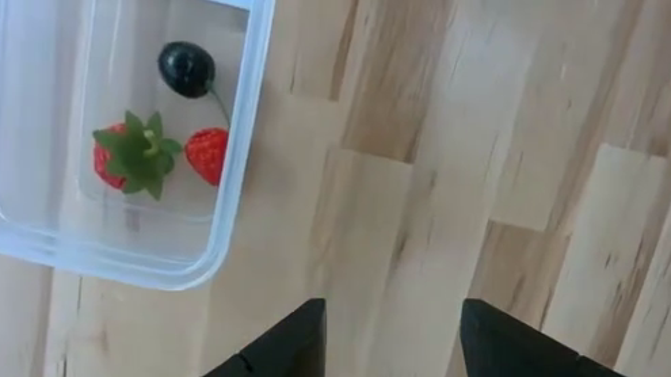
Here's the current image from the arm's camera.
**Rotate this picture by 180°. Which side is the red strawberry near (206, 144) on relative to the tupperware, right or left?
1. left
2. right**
1

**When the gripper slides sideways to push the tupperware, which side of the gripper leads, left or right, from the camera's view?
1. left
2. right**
1

